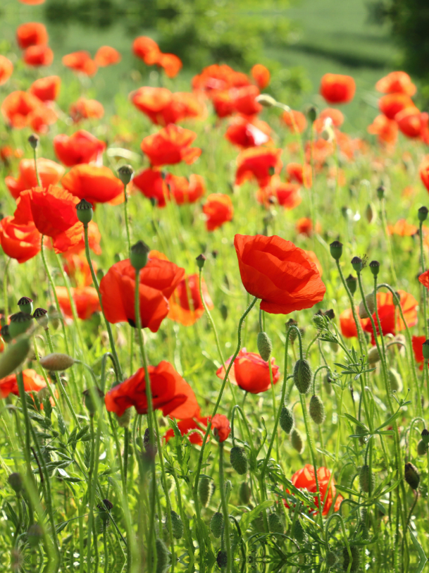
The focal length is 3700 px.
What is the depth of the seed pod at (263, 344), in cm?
298.2
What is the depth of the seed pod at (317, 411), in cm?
299.5
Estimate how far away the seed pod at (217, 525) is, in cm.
292.6
